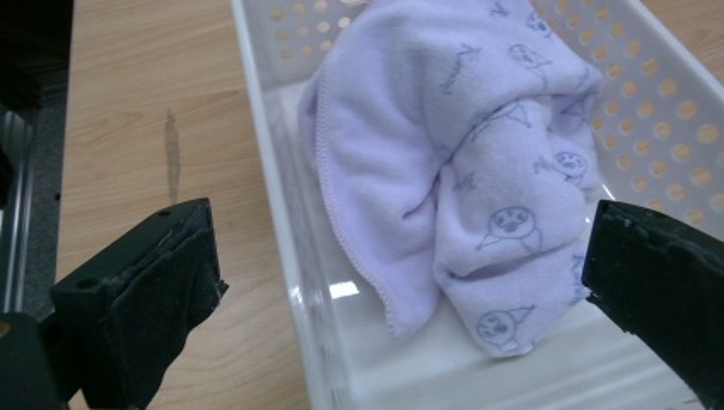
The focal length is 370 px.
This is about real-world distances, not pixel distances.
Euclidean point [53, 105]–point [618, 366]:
145.2 cm
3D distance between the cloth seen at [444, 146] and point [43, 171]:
121.1 cm
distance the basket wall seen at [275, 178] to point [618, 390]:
19.8 cm
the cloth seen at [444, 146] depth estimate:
20.3 cm
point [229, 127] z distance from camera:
26.7 cm
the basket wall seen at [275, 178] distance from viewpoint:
15.0 cm
